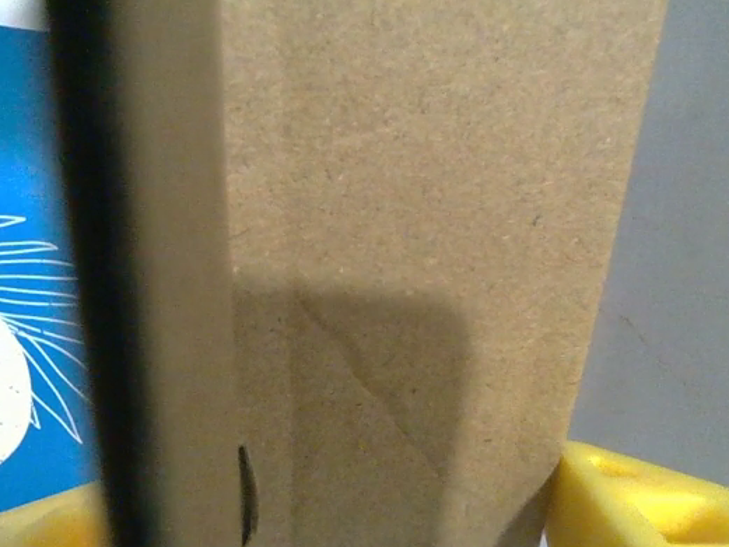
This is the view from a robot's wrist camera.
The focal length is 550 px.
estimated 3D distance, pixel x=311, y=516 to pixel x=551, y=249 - 5.2 centimeters
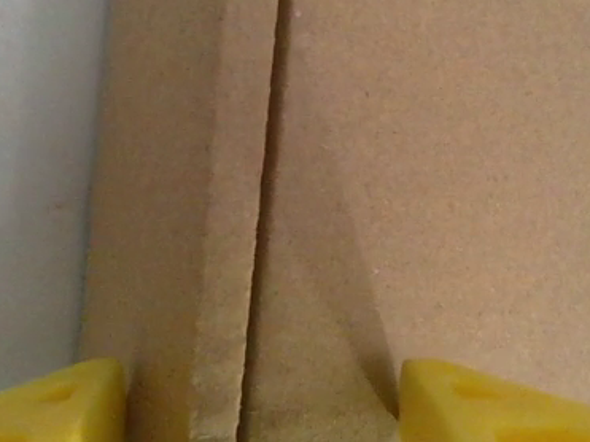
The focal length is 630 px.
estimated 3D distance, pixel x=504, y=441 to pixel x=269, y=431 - 3.0 centimeters
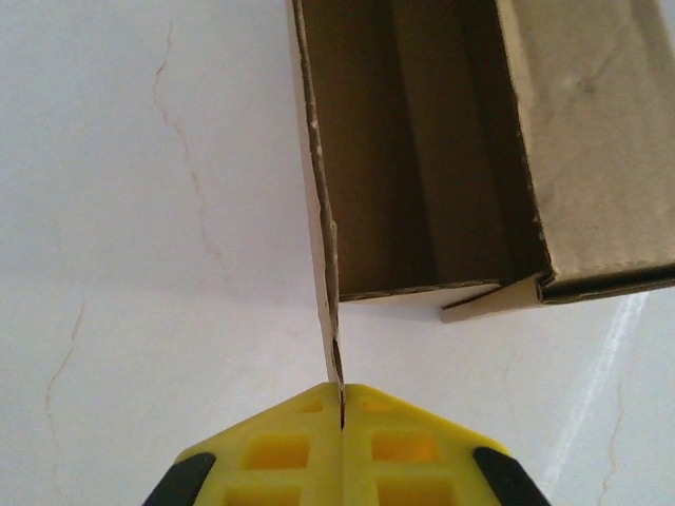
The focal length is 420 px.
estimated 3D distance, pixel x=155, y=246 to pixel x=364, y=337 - 16.5 centimeters
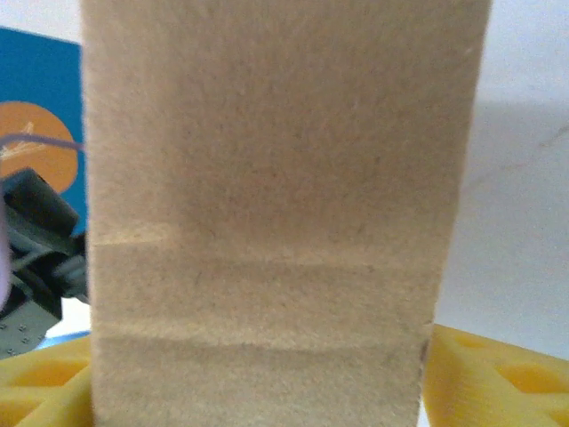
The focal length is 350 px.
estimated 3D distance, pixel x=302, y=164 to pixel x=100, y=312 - 4.5 centimeters
